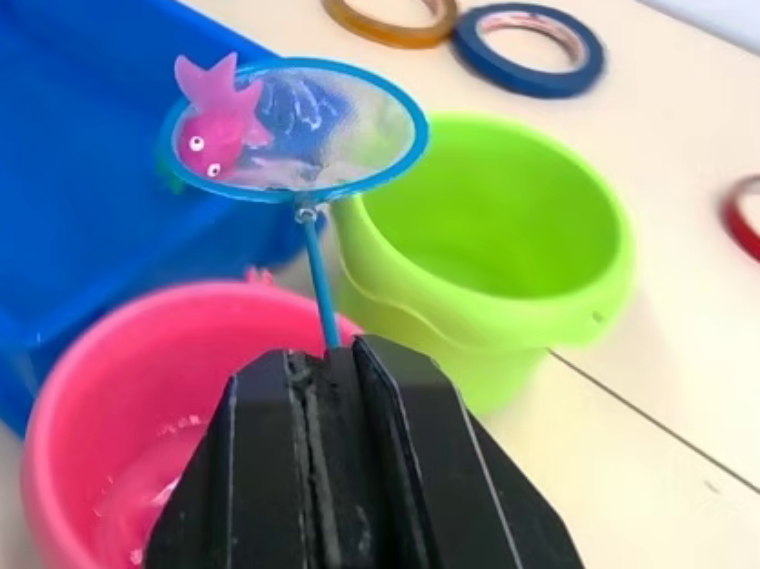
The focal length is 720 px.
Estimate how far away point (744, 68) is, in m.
0.554
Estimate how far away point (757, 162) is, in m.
0.479
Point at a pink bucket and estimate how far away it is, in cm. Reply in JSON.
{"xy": [119, 473], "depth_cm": 25.9}
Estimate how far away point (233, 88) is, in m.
0.238
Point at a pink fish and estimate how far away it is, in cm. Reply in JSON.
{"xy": [224, 124], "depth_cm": 23.2}
